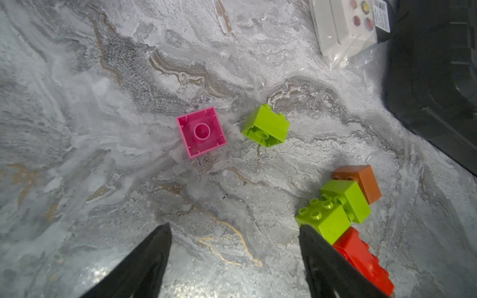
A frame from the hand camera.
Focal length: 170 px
If a scanner moves across this frame left to right, which of the red brick located at x=367, y=260 or the upturned pink brick located at x=201, y=131 gets scanned earlier? -> the upturned pink brick
Suppose the red brick located at x=367, y=260 gets bumped leftward in the photo. Does that move it toward the centre? -> yes
